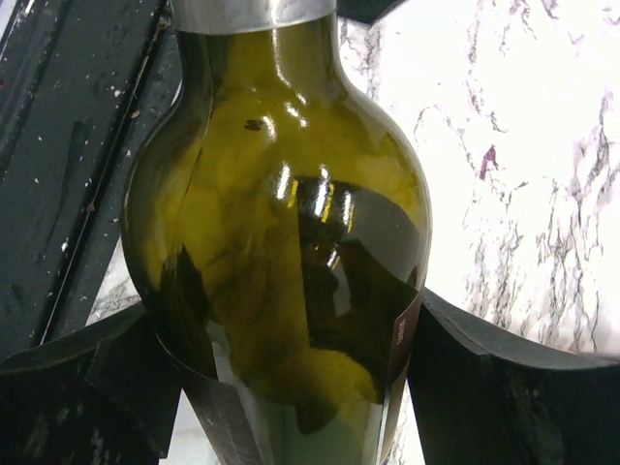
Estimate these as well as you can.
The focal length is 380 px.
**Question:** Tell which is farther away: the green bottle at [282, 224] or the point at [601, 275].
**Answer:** In this photo, of the green bottle at [282, 224] and the point at [601, 275], the more distant one is the point at [601, 275].

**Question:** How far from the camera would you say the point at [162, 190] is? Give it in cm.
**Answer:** In this image, the depth of the point at [162, 190] is roughly 7 centimetres.

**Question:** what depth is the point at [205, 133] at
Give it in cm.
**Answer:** The camera is separated from the point at [205, 133] by 6 centimetres.

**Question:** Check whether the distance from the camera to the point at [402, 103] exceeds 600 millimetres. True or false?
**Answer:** False

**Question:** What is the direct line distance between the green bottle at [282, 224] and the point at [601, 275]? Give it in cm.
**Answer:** The point at [601, 275] lies at a distance from the green bottle at [282, 224] of about 33 centimetres.

